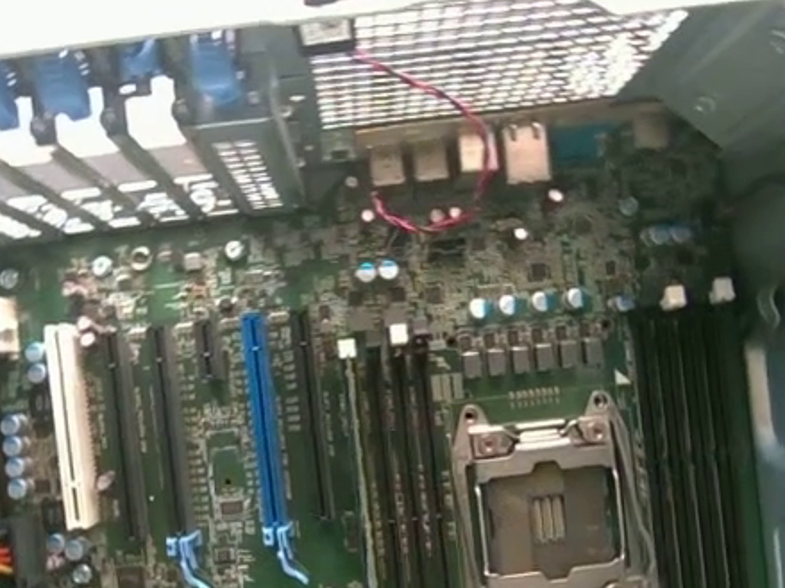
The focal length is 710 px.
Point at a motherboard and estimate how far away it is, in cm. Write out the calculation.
Location: (294, 429)
Opposite edges: (46, 529), (747, 443)
Size in pixels = √((747 − 46)² + (529 − 443)²) = 706 px
True size ≈ 30.7 cm
Distance from the camera = focal length × true size / size in pixels = 710 × 30.7 / 706 = 30.9 cm
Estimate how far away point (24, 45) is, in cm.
15.6
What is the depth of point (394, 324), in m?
0.303
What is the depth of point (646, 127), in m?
0.280
